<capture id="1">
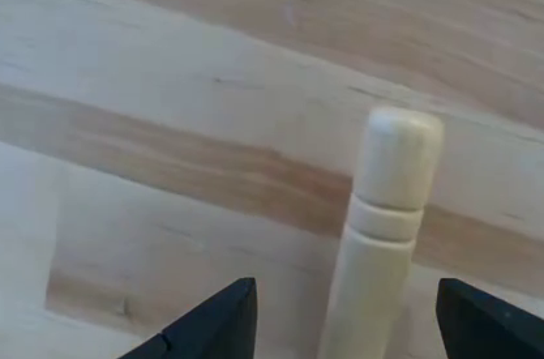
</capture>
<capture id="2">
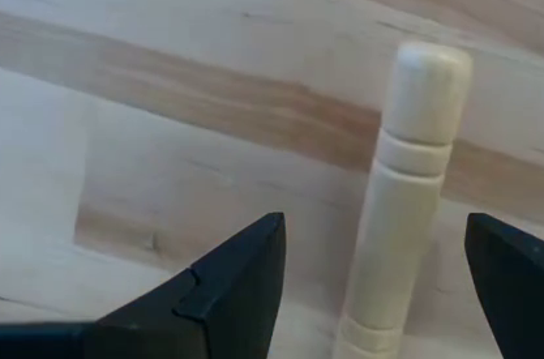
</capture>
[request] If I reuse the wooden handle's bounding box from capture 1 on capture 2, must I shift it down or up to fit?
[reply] up
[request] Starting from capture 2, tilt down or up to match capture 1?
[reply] up
